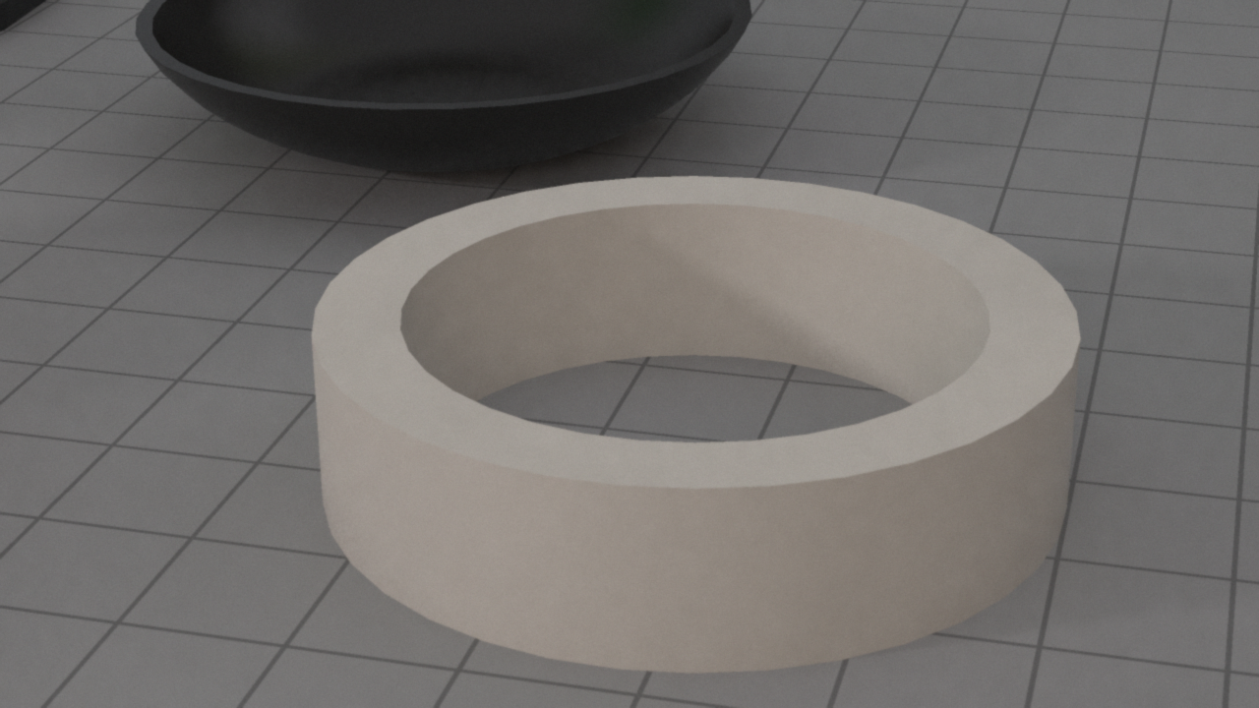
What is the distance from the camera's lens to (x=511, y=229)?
1.102 feet

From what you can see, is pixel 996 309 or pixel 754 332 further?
pixel 754 332

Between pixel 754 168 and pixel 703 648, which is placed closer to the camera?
pixel 703 648

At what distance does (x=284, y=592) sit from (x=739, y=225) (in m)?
0.092

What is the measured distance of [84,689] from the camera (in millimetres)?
273

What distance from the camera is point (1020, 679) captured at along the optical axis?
0.898ft

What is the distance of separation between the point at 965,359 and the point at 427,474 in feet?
0.273

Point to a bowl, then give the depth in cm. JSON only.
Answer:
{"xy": [439, 71], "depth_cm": 46.5}

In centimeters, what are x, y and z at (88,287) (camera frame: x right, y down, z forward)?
(-8.6, -1.1, 37.9)

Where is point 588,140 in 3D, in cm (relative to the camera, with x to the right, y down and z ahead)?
(-0.7, -3.7, 41.1)

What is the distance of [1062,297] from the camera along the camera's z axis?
12.32 inches

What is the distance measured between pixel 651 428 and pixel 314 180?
0.115m

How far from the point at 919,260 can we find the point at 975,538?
5.9 cm

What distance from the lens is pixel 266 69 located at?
45.8cm

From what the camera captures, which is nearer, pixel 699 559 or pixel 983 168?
pixel 699 559

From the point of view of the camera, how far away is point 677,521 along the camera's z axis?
267mm

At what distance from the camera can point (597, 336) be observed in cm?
35.1

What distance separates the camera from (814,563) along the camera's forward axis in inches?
10.68
